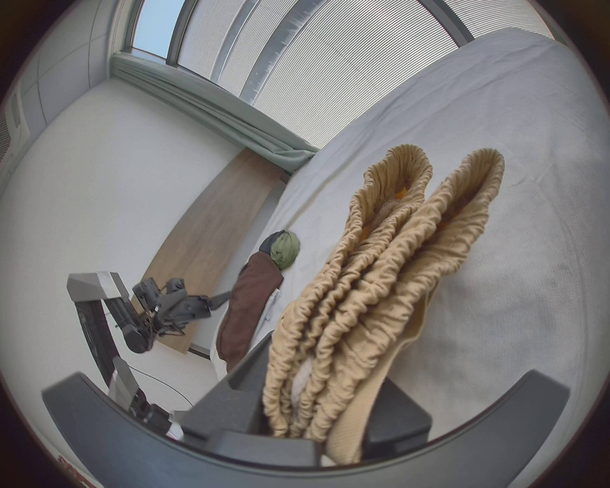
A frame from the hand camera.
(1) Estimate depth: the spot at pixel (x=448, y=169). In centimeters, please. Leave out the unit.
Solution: 18.6
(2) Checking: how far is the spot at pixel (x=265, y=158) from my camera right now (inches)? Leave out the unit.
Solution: 47.5
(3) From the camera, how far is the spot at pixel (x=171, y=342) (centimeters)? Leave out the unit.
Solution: 62.9
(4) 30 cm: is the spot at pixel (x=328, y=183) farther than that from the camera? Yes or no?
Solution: Yes
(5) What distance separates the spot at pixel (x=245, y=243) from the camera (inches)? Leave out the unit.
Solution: 40.4
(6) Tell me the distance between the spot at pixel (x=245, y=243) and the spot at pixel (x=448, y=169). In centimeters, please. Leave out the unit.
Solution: 103.9
